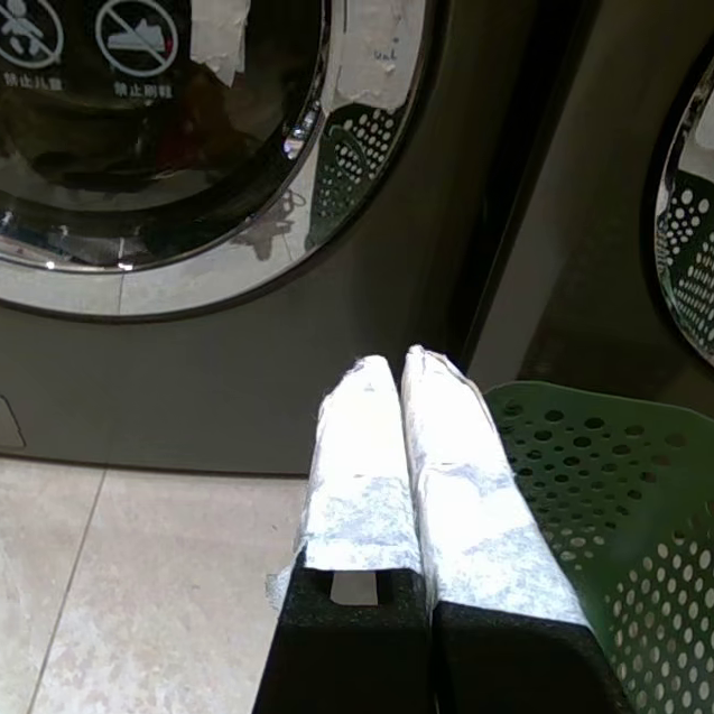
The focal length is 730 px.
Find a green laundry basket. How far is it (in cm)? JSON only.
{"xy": [666, 528], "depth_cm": 73.2}
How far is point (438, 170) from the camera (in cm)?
55.8
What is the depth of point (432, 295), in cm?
67.8
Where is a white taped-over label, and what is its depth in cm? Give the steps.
Location: (372, 65)
Opposite edges: (341, 48), (418, 56)
Size in the image = sqrt((418 - 341)^2 + (56 - 48)^2) = 77 px
Actual size: about 5.1 cm
Distance from the camera = focal length * actual size / size in the image = 730 * 5.1 / 77 = 48.4 cm
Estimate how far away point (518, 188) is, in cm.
59.6
